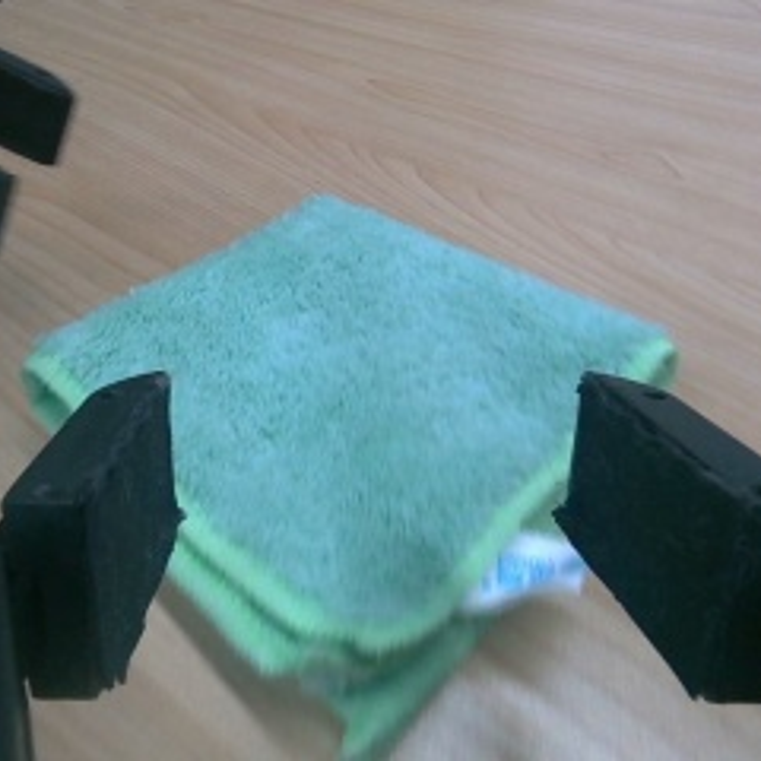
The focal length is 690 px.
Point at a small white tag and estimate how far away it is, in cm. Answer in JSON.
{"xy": [540, 565], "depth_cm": 13.7}
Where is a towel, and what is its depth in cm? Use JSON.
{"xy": [375, 359], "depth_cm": 17.7}
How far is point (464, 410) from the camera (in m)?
0.164
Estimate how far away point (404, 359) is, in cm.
17.6
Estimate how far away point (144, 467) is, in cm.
8.1
